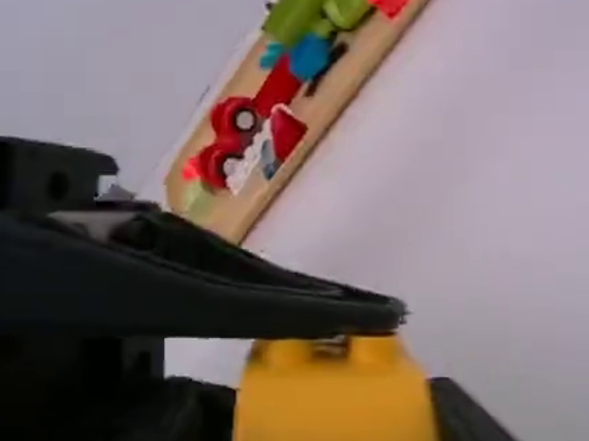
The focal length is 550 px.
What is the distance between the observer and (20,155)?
0.138 m

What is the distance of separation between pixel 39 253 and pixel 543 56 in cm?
29.3

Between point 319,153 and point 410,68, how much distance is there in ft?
0.330

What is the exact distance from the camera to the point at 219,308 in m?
0.101

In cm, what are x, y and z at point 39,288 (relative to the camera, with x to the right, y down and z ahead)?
(-4.4, 1.2, 9.5)

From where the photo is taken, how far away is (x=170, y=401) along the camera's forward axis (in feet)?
0.278

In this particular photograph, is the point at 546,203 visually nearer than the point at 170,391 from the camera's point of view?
No

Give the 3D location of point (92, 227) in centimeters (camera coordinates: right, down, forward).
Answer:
(-5.1, 0.2, 13.8)

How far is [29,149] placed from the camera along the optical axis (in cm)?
14.0

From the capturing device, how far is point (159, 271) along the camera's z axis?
4.00 inches

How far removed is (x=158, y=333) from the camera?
3.92 inches

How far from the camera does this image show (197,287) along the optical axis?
0.333 feet

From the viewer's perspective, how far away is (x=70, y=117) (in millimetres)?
769

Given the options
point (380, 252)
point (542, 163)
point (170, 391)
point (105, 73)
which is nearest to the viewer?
point (170, 391)

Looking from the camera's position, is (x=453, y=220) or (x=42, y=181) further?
(x=453, y=220)

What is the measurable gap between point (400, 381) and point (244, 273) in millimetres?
53

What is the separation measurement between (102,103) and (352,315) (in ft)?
2.455

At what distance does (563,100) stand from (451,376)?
5.98 inches

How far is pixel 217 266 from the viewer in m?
0.139

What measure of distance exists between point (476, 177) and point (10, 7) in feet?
2.115

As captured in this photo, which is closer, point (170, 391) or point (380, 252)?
point (170, 391)

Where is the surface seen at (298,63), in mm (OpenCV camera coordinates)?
(4, -145, 500)

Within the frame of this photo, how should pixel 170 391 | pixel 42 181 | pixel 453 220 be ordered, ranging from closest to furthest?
pixel 170 391
pixel 42 181
pixel 453 220
